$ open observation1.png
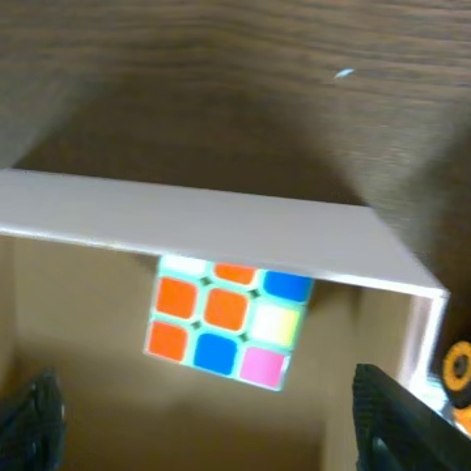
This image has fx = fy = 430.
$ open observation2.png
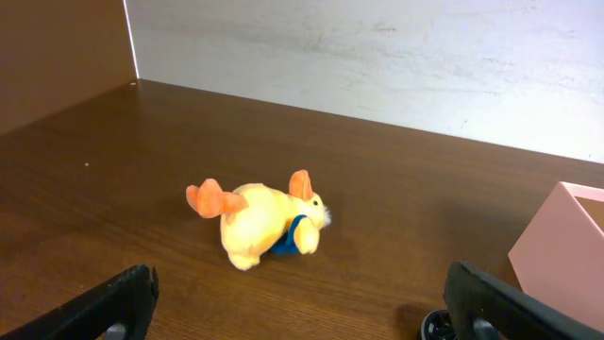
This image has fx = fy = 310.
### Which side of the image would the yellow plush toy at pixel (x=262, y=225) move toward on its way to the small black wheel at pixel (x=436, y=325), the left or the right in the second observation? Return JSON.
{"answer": "right"}

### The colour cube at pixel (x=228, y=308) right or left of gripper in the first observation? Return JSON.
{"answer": "right"}

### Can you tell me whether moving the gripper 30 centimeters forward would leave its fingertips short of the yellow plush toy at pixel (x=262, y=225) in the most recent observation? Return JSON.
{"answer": false}

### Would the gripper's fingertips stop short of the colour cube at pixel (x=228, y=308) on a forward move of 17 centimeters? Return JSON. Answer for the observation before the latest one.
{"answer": false}

